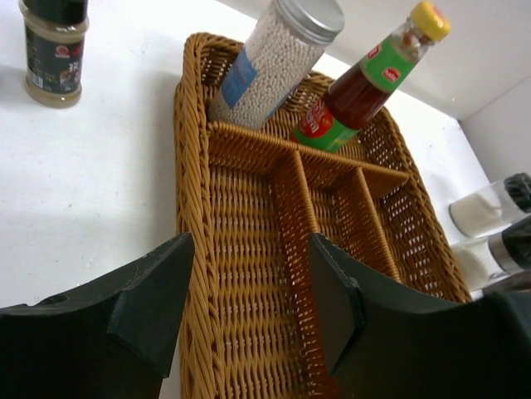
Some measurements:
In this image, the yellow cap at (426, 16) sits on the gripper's right.
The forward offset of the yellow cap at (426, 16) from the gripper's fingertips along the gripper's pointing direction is 18.1 centimeters.
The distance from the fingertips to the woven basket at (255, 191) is 17.8 centimeters.
